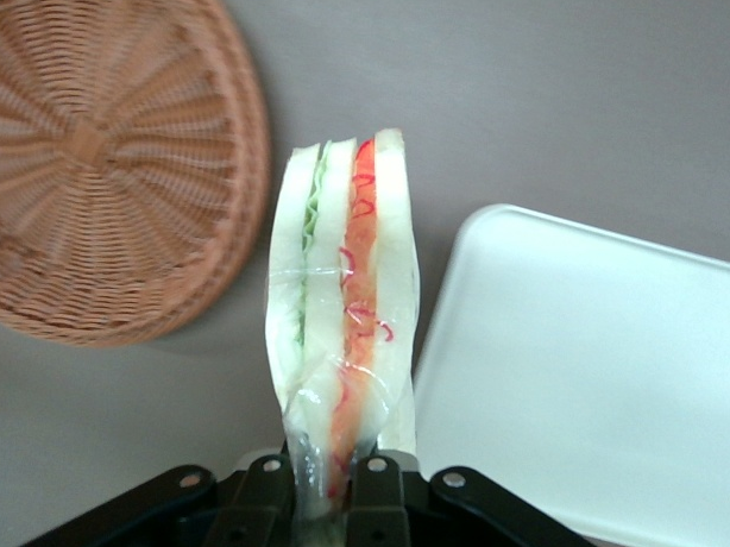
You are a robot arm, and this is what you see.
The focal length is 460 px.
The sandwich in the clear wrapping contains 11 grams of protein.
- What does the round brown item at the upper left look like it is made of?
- It looks like it is made of woven wicker.
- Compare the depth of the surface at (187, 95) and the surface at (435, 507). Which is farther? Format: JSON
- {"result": "surface at (187, 95)"}
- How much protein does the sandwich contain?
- 11 grams
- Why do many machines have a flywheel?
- A flywheel stores rotational energy and helps keep the machine's speed steady.
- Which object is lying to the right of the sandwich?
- A white tray with rounded corners is to the right of the sandwich.
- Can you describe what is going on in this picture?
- A black gripper reaches in from the bottom of the picture, with a sandwich in clear wrapping at its jaws. A round woven basket is at the upper left and a white tray is on the right, all against a plain grey surface.
